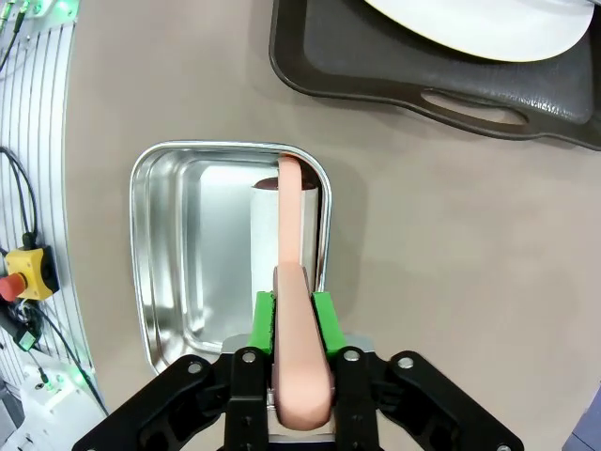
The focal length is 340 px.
Operator: distance from the point at (195,45) to the point at (208,381), in centimeters? Round it.
Robot: approx. 24 centimetres
Operator: distance from the point at (68,121) to the point at (327,71), in centimeters? Round it.
Robot: approx. 24 centimetres
Operator: distance from the point at (232,11) to the point at (8,238), in centimeters? Round it.
Robot: approx. 57 centimetres
